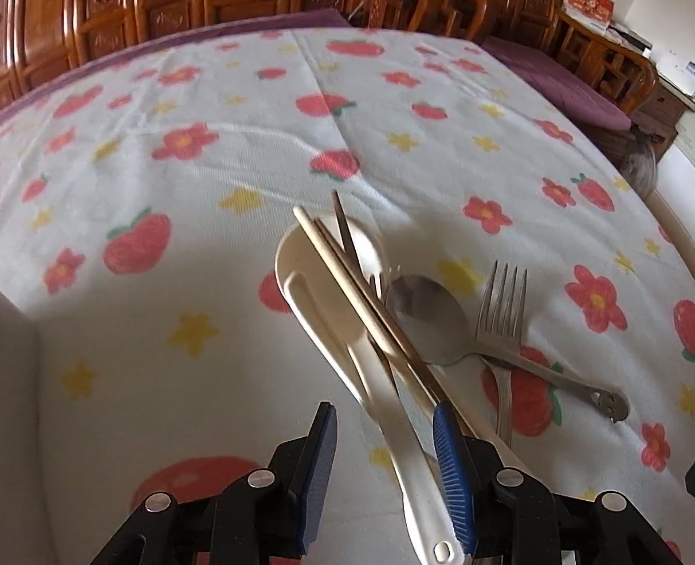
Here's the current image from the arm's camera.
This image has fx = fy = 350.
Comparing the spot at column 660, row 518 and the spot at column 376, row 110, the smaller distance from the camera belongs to the spot at column 660, row 518.
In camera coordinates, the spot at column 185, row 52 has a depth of 39.0cm.
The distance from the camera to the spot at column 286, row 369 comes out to 15.8cm.
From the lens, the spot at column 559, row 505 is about 5.8cm away.
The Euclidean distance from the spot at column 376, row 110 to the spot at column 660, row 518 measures 38.8cm.
